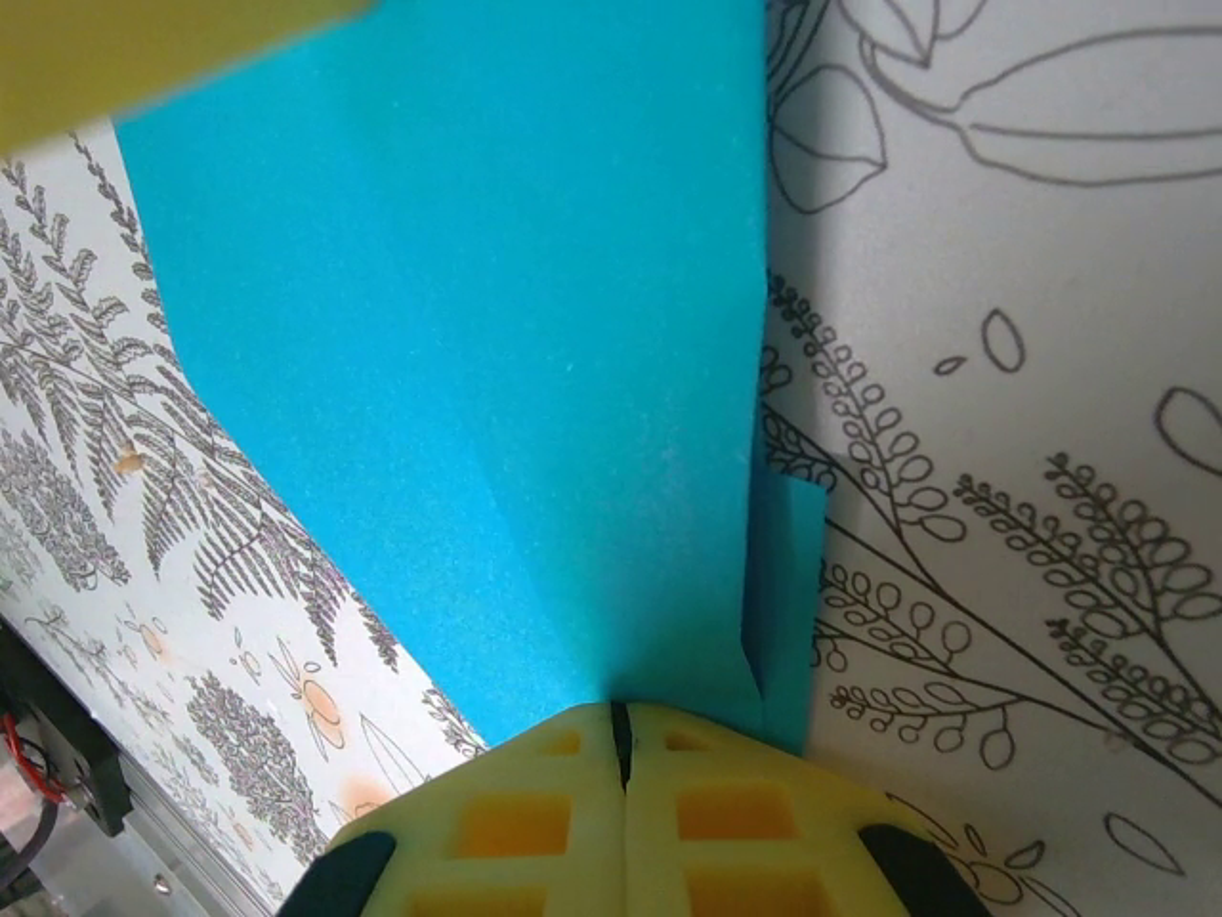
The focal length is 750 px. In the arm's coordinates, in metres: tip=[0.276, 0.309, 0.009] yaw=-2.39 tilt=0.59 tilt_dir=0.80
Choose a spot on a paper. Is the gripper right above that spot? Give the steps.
Paper: at (476, 344)
Where the gripper would land: (633, 733)
Offset right in the image: about -0.017 m
Offset up in the image: about 0.050 m
Image right, in the arm's axes = (cos(yaw), sin(yaw)) = (cos(-2.39), sin(-2.39)) = (-0.731, -0.683)
Image up, in the arm's axes = (-sin(yaw), cos(yaw)) = (0.683, -0.731)
Move = offset right * image right + offset up * image up = -0.017 * (-0.731, -0.683) + 0.050 * (0.683, -0.731) = (0.047, -0.025) m
Goal = tip + move = (0.276, 0.309) + (0.047, -0.025) = (0.323, 0.284) m
Length of the move = sqrt(0.047^2 + (-0.025)^2) = 0.053 m
Lined up (within 0.02 m)? 0.053 >= 0.02, so no
